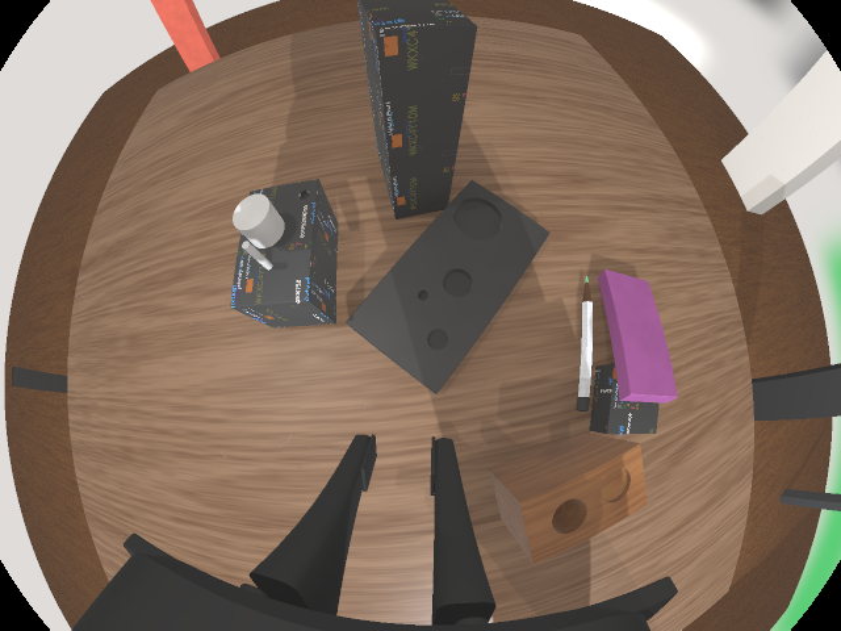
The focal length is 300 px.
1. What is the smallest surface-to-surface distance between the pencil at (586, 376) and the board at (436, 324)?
About 2 inches.
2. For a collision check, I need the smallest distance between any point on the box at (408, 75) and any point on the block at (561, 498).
About 8 inches.
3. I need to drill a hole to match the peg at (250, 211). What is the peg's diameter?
About 1 inch.
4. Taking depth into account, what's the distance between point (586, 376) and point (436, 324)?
About 5 inches.
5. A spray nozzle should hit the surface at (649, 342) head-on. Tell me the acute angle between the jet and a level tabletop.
About 71 degrees.
